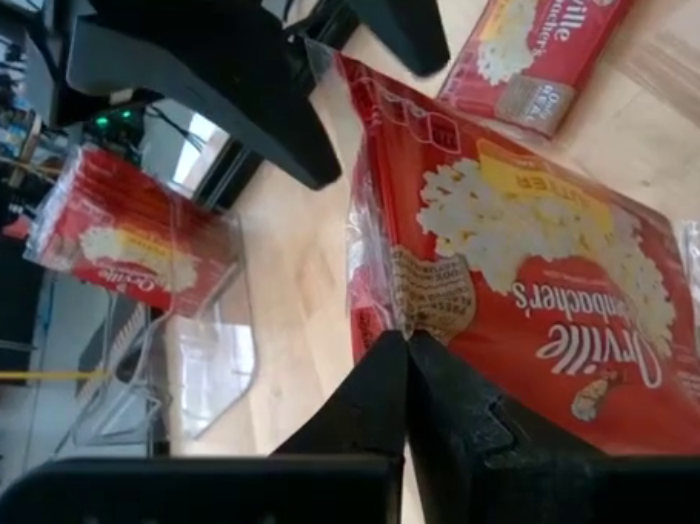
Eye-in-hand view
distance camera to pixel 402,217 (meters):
0.117
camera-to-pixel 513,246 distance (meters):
0.131
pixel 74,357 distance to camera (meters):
4.305
